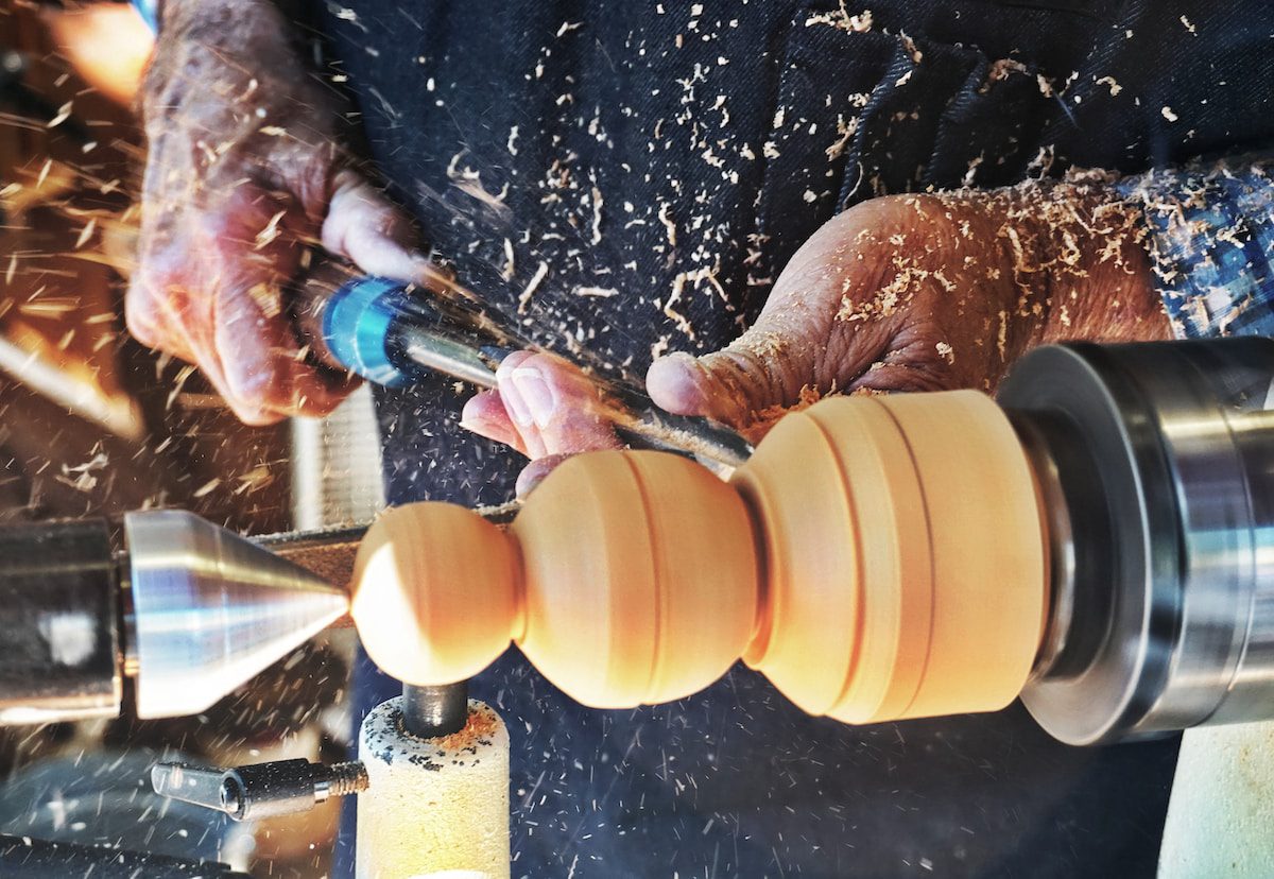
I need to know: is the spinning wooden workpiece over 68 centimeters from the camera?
Nope
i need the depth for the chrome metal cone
Around 33.3 centimeters
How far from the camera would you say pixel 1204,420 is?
Around 34.6 centimeters
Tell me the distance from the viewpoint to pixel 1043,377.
Around 37.3 centimeters
